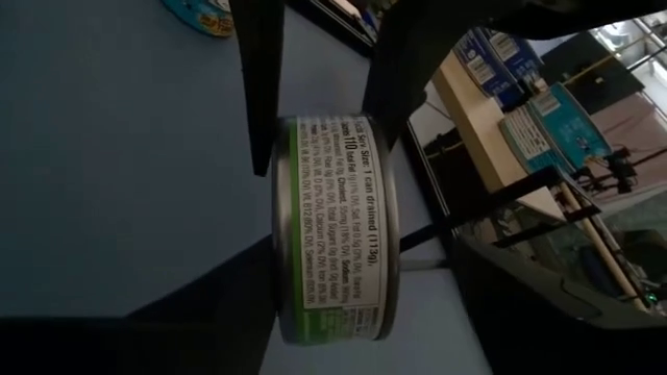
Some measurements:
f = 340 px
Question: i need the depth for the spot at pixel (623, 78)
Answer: 2.355m

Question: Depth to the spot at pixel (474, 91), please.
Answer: 0.361m

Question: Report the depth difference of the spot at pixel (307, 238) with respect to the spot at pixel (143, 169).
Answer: -0.125m

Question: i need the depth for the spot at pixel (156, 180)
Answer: 0.217m

